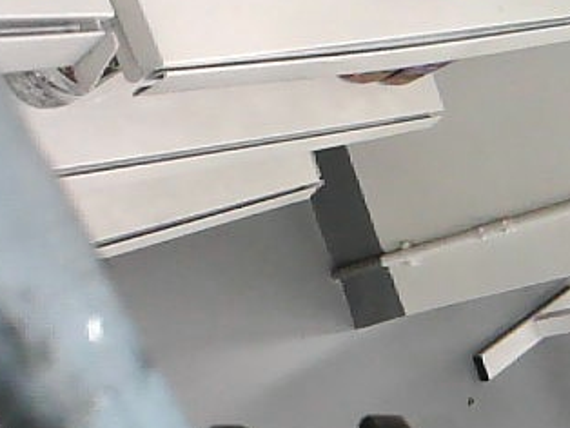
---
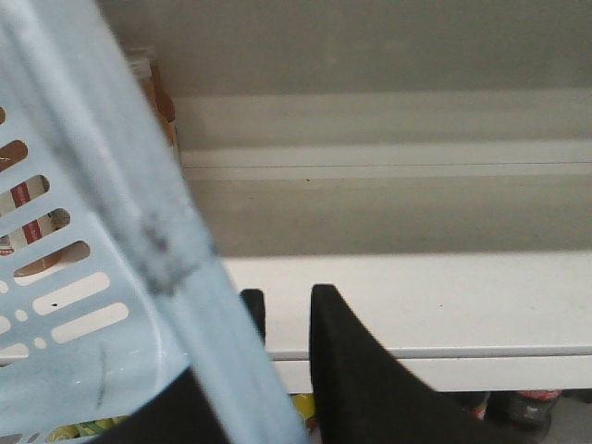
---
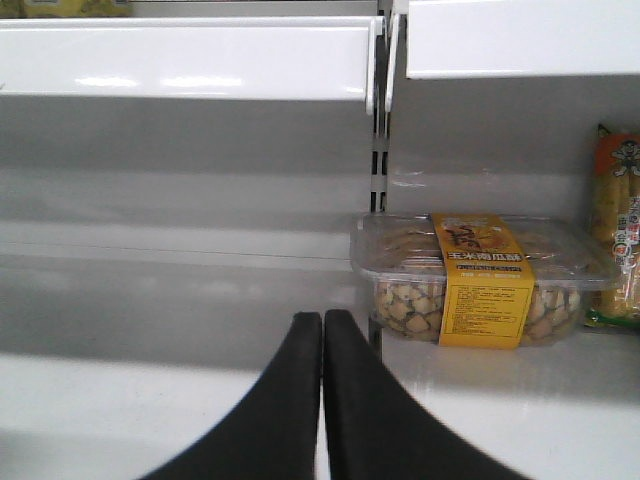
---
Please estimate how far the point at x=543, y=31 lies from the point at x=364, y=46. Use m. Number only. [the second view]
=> 0.22
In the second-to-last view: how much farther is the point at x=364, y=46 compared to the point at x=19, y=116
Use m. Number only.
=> 0.34
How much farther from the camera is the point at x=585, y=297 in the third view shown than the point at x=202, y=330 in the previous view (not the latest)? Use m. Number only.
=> 0.37
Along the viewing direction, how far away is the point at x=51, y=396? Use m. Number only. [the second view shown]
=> 0.25
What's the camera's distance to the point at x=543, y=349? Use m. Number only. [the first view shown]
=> 1.96
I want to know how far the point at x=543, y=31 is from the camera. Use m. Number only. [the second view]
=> 0.57
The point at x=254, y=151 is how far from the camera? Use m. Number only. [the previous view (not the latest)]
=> 0.65
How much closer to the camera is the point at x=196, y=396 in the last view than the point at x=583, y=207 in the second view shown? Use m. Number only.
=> 0.14
